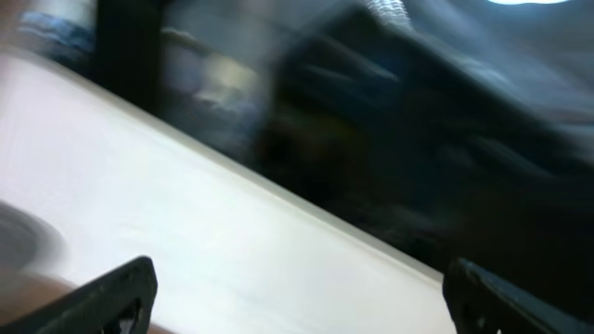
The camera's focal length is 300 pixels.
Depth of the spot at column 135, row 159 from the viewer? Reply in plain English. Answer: The depth is 0.6 meters.
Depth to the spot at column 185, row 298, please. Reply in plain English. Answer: It's roughly 0.6 meters from the lens.
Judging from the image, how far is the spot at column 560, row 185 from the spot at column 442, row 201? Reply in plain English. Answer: Straight line: 0.6 meters.
